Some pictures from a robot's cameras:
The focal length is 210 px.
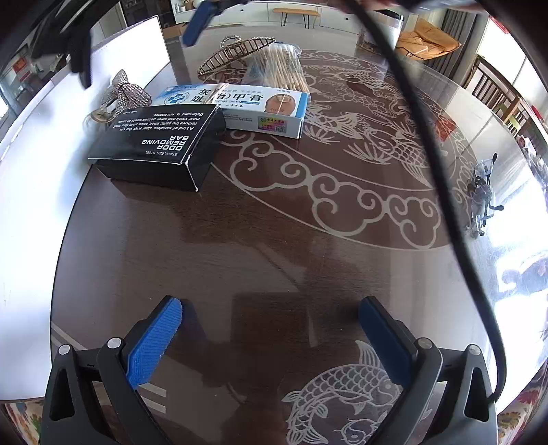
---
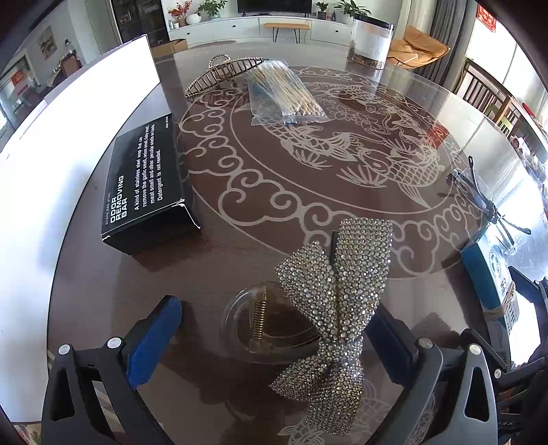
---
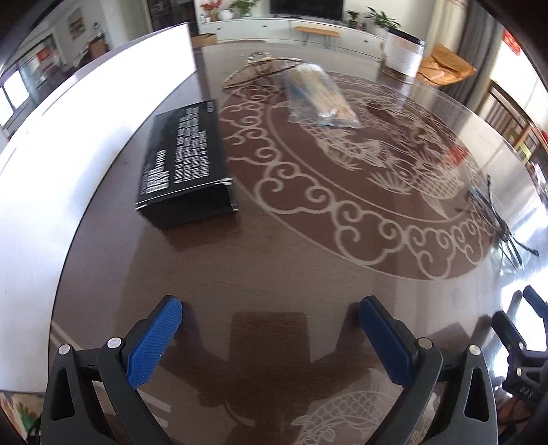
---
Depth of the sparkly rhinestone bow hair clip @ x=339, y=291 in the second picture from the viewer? about 7.3 centimetres
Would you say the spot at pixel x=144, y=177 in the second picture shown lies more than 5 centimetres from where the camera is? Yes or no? yes
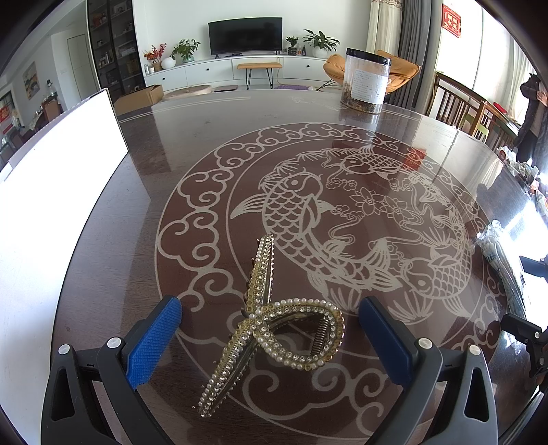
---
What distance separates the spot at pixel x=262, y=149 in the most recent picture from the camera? about 21.1 centimetres
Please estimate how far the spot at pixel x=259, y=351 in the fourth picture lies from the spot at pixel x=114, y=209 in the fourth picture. about 18.0 centimetres
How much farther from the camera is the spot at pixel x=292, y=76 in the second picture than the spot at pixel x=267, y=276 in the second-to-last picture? 7.2 centimetres
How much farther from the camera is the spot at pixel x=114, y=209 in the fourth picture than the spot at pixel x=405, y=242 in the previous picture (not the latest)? 3.4 centimetres
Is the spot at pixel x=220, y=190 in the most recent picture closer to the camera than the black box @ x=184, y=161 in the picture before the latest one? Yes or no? no
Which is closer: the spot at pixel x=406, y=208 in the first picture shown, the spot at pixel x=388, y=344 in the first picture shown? the spot at pixel x=388, y=344 in the first picture shown
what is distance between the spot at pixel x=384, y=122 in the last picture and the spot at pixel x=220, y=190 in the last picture about 31.1 centimetres
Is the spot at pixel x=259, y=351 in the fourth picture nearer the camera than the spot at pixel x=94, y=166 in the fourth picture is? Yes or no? yes
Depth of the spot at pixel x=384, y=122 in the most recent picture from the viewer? about 28.5 centimetres
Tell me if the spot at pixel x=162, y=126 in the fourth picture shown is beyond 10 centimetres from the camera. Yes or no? yes
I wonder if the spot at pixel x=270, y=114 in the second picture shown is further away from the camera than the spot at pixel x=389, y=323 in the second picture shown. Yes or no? yes
